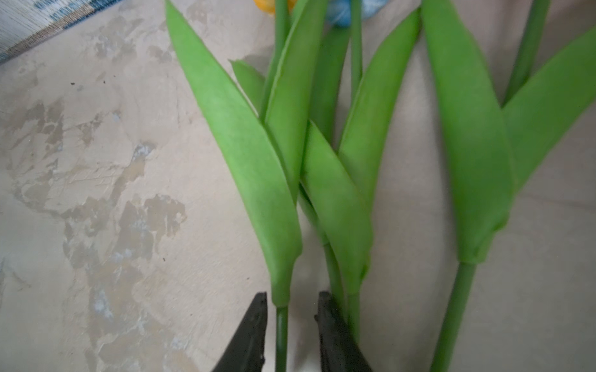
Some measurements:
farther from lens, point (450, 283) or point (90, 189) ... Point (90, 189).
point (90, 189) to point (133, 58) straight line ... 0.107m.
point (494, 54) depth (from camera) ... 0.091m.
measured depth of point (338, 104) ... 0.110m.
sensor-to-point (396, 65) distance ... 0.089m.
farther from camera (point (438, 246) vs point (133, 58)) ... Point (133, 58).
